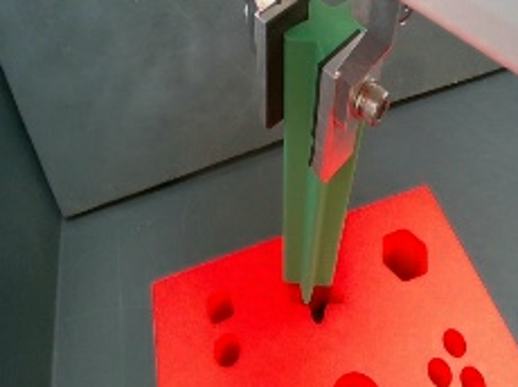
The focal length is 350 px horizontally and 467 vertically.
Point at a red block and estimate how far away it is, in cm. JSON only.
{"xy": [408, 336], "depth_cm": 23.2}
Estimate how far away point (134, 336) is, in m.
0.291
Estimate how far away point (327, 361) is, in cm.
22.7
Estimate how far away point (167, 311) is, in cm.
24.7
